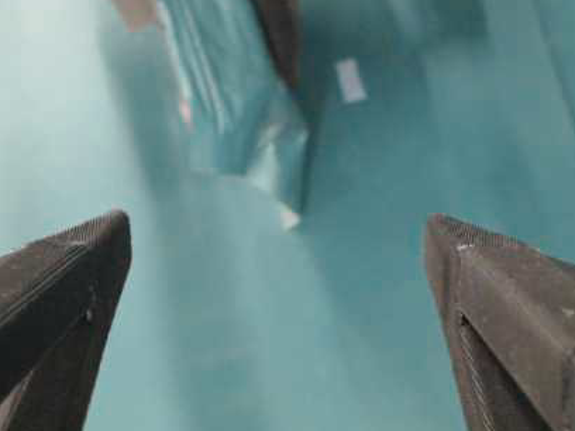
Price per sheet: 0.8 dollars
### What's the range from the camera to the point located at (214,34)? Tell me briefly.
Close to 29.9 centimetres.

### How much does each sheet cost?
Each sheet costs 0.8 dollars.

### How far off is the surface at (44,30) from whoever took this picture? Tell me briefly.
40.6 centimetres from the camera.

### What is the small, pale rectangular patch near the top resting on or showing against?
A blue-green surface

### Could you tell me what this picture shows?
Two dark, ridged gripper fingers reach in from either side over a blurry blue-green surface, with a crinkled teal, plastic-like item and a dark brownish shape near the top.

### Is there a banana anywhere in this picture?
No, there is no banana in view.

